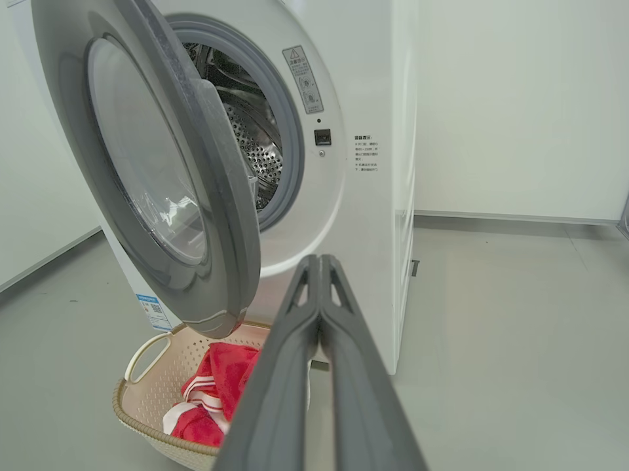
1. Am I right that pixel column 388, row 135 is closer to the camera than pixel column 118, row 291, or not?
[A] No
[B] Yes
B
2. distance camera the washing machine at pixel column 372, row 196
[A] 429 mm
[B] 268 mm
[C] 104 mm
[D] 167 mm
A
3. Determine whether pixel column 350, row 169 or pixel column 234, row 307 is closer to the camera.
[A] pixel column 234, row 307
[B] pixel column 350, row 169
A
4. Taking pixel column 276, row 64 as the reference, how far behind it is pixel column 111, row 341 in depth?
[A] 198 mm
[B] 376 mm
B
